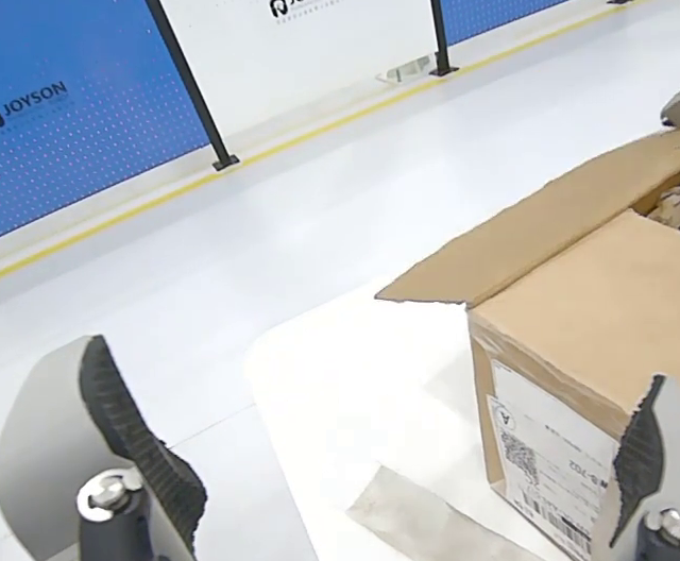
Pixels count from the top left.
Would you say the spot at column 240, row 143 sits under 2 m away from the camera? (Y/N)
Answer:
N
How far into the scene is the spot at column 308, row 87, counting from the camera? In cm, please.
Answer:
284.2 cm
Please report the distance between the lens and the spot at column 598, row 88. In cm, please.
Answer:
238.5 cm
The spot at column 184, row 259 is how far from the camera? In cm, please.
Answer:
212.5 cm
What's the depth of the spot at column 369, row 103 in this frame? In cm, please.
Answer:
302.0 cm
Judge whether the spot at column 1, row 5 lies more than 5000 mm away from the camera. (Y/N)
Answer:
N
